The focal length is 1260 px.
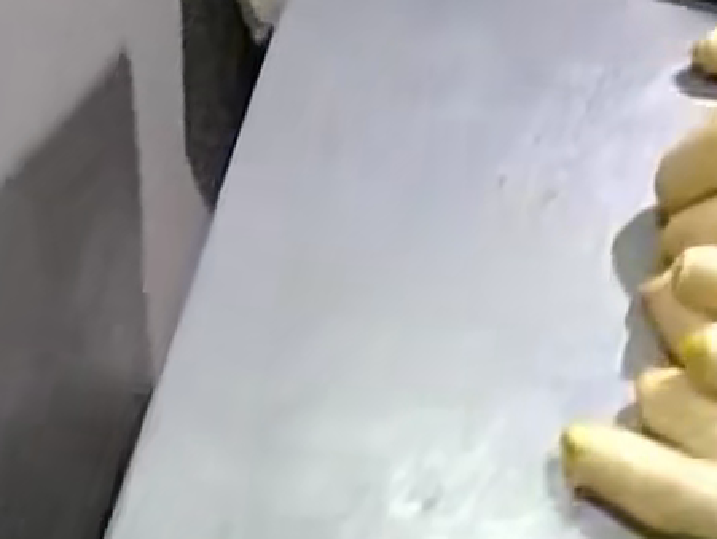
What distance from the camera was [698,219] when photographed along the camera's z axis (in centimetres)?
59.5

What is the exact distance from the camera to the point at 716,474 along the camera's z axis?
1.751 ft

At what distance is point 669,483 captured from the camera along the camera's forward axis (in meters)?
0.537

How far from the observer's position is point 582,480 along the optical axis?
21.92 inches

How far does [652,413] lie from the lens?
22.21 inches

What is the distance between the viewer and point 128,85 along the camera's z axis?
3.955ft

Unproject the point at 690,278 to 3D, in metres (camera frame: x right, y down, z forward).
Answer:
(0.155, 0.005, 0.577)

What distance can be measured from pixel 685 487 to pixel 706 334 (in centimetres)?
6.8

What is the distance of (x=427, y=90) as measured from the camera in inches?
27.68

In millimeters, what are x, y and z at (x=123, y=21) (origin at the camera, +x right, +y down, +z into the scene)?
(-209, -223, 1152)

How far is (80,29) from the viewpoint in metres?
1.170

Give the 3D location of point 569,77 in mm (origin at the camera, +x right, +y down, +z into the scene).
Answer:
(119, -108, 700)

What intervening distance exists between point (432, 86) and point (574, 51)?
0.281 ft

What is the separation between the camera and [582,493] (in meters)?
0.560
